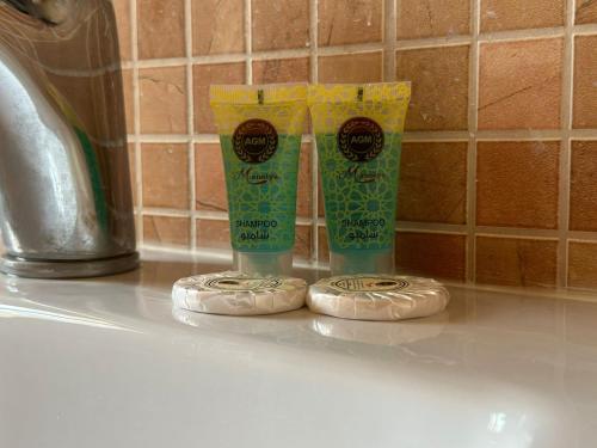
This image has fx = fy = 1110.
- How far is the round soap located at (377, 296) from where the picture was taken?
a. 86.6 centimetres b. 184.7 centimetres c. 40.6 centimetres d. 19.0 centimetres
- c
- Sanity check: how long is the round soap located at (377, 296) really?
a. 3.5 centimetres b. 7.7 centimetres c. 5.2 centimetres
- c
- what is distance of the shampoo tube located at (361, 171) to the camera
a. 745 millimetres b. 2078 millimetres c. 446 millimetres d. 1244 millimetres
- c
